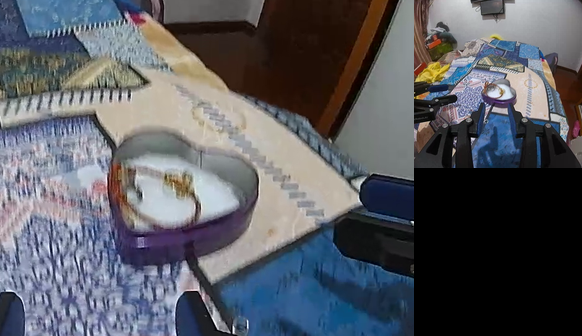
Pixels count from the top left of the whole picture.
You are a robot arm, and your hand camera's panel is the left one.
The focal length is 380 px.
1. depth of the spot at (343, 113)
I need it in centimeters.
131.6 centimeters
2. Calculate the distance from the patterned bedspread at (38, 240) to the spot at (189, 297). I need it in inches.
5.8 inches
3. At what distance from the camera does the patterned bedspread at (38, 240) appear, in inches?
8.7 inches
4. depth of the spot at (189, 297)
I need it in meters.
0.113 meters
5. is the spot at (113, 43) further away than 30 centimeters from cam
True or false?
true
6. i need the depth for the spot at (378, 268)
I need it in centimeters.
24.8 centimeters
